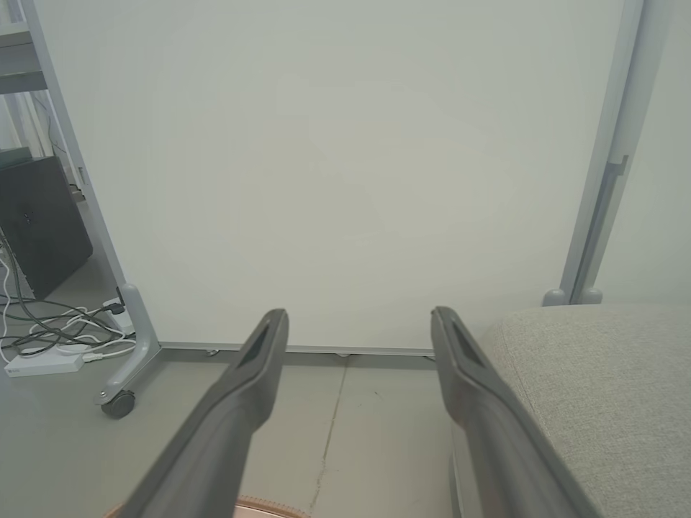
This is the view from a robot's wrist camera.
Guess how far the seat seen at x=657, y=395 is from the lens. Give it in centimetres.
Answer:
The estimated depth of the seat seen at x=657, y=395 from the camera is 27.9 cm.
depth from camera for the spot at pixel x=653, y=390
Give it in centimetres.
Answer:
The distance from the camera to the spot at pixel x=653, y=390 is 28.5 cm.
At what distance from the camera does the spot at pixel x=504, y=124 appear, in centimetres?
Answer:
The distance between the lens and the spot at pixel x=504, y=124 is 60.6 cm.
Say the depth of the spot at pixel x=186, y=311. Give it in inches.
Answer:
The estimated depth of the spot at pixel x=186, y=311 from the camera is 32.9 in.
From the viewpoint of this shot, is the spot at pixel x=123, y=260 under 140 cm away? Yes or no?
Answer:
Yes.
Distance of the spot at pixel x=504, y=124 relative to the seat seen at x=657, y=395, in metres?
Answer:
The estimated distance from the spot at pixel x=504, y=124 to the seat seen at x=657, y=395 is 0.475 m.
